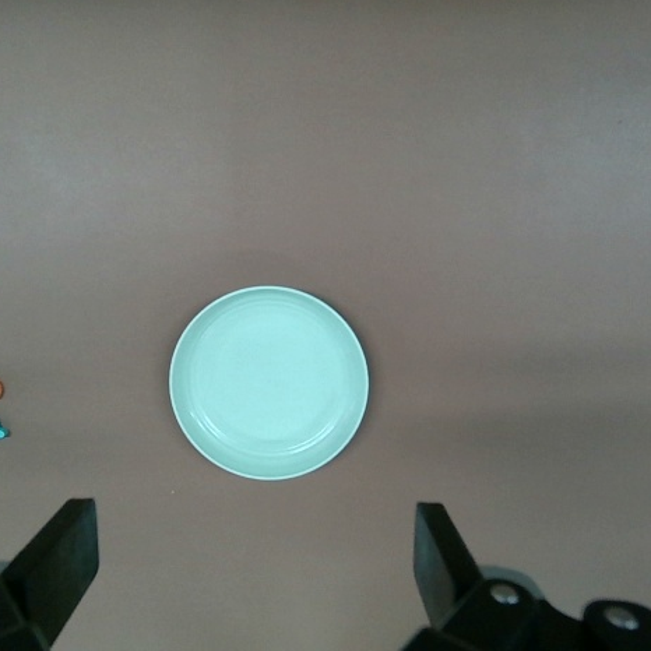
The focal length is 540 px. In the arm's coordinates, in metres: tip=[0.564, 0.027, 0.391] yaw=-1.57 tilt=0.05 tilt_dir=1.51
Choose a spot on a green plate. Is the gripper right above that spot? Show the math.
Green plate: pixel (270, 368)
Going straight down, the gripper lands at: (300, 333)
Error right in the picture ≈ -0.031 m
Error up in the picture ≈ -0.036 m
Picture right, in the arm's axes = (cos(yaw), sin(yaw)) = (cos(-1.57), sin(-1.57)) = (0.001, -1.000)
Picture up, in the arm's axes = (-sin(yaw), cos(yaw)) = (1.000, 0.001)
Move = error right · picture right + error up · picture up = -0.031 · (0.001, -1.000) + (-0.036) · (1.000, 0.001) = (-0.036, 0.031) m
New position = tip + move = (0.564, 0.027) + (-0.036, 0.031) = (0.528, 0.058) m
Length of the move = √((-0.036)² + 0.031²) = 0.048 m
Lined up (within 0.02 m)? 0.048 ≥ 0.02, so no
